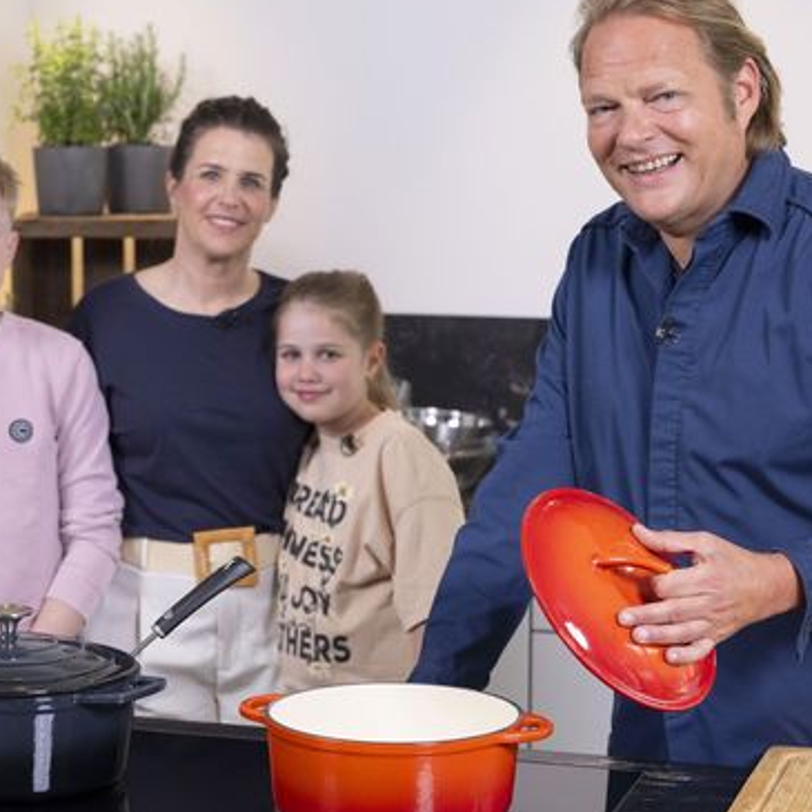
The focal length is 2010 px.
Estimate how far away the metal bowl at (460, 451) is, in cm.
370.3
